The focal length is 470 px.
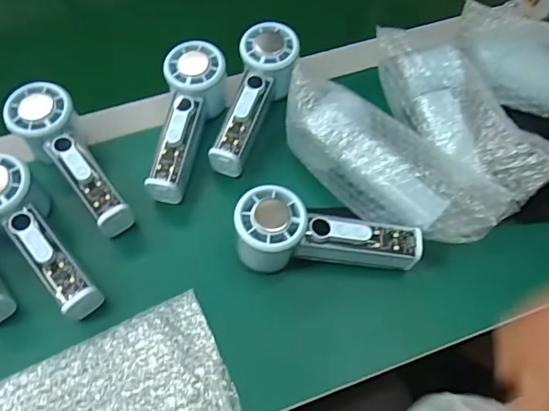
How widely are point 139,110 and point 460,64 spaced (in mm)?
336

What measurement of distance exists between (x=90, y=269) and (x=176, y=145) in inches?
5.35

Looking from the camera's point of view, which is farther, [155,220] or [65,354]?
[155,220]

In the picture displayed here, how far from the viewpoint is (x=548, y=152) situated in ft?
1.222

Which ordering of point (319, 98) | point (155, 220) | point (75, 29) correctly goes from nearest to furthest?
point (319, 98), point (155, 220), point (75, 29)

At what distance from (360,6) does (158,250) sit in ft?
2.357

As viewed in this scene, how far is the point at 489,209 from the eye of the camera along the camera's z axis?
361 millimetres

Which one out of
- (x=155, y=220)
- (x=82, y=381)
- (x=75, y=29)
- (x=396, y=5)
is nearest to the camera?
(x=82, y=381)

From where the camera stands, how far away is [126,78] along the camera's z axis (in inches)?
29.78

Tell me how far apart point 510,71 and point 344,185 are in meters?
0.176

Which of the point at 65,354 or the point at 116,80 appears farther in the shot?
the point at 116,80

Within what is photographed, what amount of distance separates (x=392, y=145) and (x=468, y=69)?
0.402 ft

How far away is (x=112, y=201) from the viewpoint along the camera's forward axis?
40.2 centimetres

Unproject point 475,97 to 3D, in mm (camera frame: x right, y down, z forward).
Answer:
(179, -96, 416)

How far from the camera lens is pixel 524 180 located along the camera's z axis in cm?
37.8

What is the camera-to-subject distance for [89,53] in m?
0.715

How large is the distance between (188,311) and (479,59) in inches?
13.62

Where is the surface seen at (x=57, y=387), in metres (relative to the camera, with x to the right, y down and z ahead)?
(-0.165, 0.138, 0.355)

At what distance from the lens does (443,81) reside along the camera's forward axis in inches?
17.25

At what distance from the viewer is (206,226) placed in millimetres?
461

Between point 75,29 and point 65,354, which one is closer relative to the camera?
point 65,354

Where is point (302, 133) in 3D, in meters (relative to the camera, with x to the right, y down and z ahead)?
(0.025, -0.064, 0.417)

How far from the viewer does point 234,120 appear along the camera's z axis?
43.8 cm
